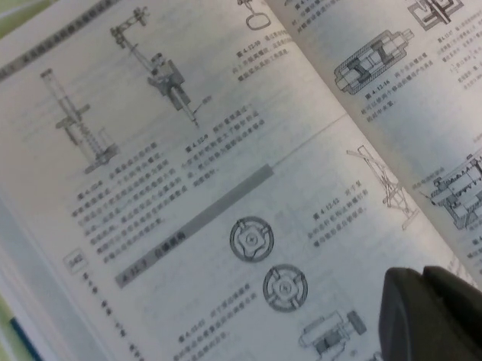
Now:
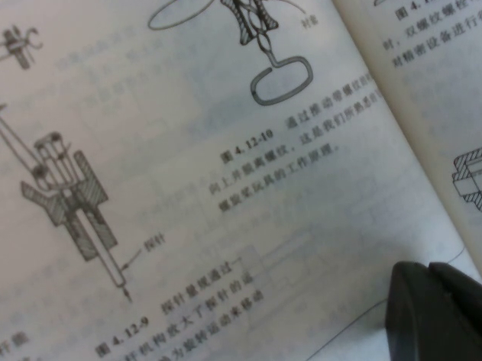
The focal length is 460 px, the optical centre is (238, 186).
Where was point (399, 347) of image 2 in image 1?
on the gripper
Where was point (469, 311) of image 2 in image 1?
on the gripper
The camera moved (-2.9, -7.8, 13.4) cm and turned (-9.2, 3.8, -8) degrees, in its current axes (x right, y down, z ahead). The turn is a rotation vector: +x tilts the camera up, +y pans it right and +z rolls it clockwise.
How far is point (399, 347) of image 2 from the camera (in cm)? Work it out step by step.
Match in image 1: it moves with the camera, so can't triangulate
Depth by eye ≈ 10.1 cm
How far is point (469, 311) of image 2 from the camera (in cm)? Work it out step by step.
Match in image 1: it moves with the camera, so can't triangulate
Depth by eye ≈ 8.8 cm
